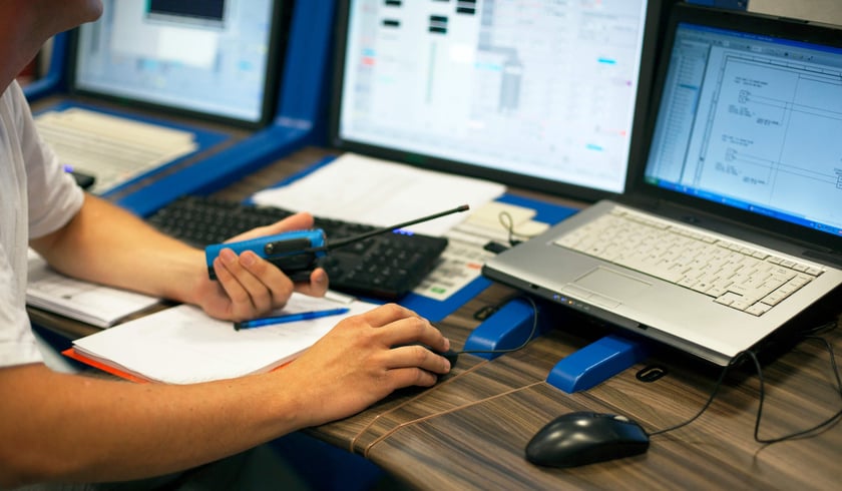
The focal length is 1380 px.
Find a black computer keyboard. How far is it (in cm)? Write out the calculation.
Location: (342, 266)
Edge pixels: (152, 214), (429, 269)
Span in the image = sqrt((429 - 152)^2 + (269 - 214)^2) = 282 px
Physical span: about 36.2 cm
Depth = focal length * physical span / span in the image = 1380 * 36.2 / 282 = 177.1 cm
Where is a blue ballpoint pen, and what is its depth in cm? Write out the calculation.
Location: (289, 318)
Edge pixels: (234, 326), (349, 310)
Span in the image = sqrt((349 - 234)^2 + (326 - 310)^2) = 116 px
Physical span: about 13.8 cm
Depth = focal length * physical span / span in the image = 1380 * 13.8 / 116 = 164.2 cm
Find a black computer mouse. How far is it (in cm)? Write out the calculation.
Location: (585, 440)
Edge pixels: (526, 446), (647, 434)
Span in the image = sqrt((647 - 526)^2 + (446 - 434)^2) = 122 px
Physical span: about 11.9 cm
Depth = focal length * physical span / span in the image = 1380 * 11.9 / 122 = 134.6 cm
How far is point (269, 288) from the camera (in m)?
1.619
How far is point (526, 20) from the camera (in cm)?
196.7
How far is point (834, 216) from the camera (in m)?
1.592
